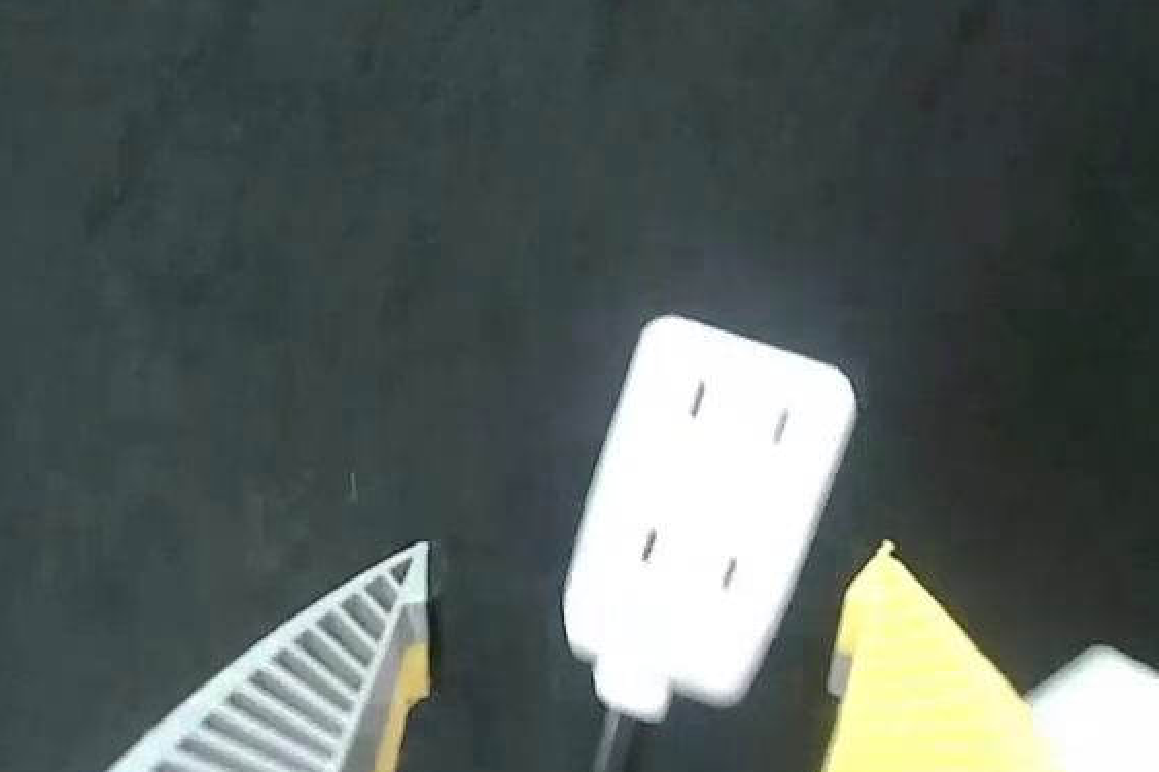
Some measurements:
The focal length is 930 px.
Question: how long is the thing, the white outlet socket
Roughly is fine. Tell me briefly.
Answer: I'd say 6 centimeters.

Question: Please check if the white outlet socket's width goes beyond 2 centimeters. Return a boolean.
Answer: true

